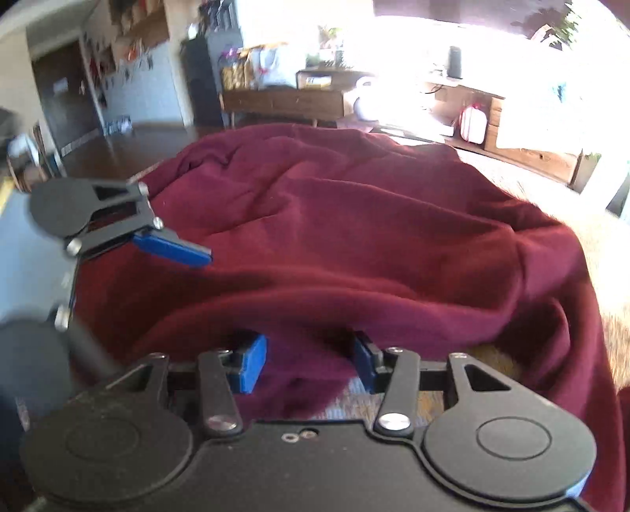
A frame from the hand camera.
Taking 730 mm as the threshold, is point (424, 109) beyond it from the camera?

Yes.

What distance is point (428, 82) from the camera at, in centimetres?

113.0 cm.

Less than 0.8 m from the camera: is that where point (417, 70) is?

No.

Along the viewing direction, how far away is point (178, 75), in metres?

2.060 m.

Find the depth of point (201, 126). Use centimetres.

233.7 cm.

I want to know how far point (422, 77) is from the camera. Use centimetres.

119.3 cm.

